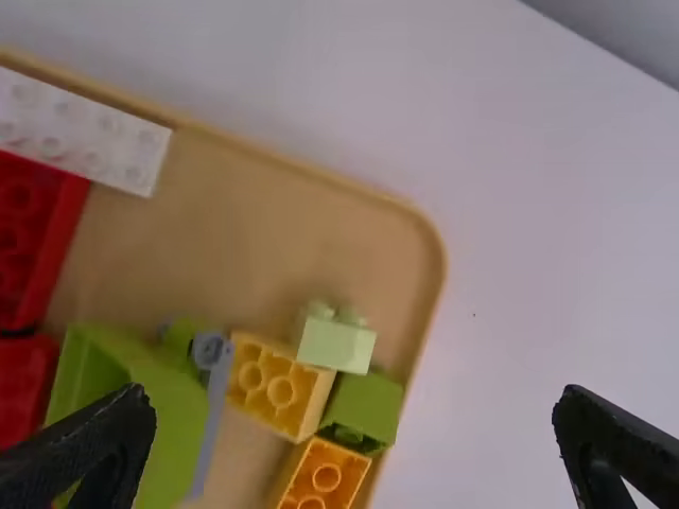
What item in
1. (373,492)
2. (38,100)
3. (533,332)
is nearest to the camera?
(38,100)

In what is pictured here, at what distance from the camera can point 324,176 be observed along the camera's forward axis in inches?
7.84

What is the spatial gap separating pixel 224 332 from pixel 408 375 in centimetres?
9.3

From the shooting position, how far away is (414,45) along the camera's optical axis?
212 millimetres

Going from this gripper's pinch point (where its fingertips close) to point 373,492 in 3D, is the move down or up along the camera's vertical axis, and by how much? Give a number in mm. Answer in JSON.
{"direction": "down", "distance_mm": 86}

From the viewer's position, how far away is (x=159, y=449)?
0.14m

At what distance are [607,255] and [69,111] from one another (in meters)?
0.29

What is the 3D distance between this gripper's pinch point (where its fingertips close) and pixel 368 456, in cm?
11.2

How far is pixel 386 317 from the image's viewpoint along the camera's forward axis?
0.21m

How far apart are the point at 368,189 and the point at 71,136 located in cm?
13.0

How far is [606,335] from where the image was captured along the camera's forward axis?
0.25m

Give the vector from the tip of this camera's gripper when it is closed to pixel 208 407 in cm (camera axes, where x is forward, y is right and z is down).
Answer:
(6.6, -5.5, 2.4)

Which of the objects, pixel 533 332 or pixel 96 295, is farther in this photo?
pixel 533 332

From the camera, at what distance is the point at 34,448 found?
0.210 ft

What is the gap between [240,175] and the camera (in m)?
0.19

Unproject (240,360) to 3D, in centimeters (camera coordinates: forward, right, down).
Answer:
(18.4, -4.8, 4.5)

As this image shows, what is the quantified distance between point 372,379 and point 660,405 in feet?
0.66

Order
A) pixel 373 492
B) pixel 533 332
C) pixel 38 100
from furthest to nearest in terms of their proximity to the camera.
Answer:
pixel 533 332 > pixel 373 492 > pixel 38 100

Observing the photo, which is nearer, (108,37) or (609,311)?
(108,37)

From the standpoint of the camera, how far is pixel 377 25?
207 millimetres

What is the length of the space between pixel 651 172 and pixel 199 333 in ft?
0.89

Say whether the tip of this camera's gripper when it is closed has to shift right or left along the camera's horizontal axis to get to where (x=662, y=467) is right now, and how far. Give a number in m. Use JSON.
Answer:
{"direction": "right", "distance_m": 0.048}

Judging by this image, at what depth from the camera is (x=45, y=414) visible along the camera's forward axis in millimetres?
171

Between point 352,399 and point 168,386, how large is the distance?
78mm

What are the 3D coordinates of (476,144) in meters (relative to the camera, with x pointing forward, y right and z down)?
(0.222, 0.069, -0.061)

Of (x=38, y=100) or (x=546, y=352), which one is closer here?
(x=38, y=100)

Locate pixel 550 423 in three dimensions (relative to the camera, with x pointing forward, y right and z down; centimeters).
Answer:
(24.2, 11.9, 9.8)
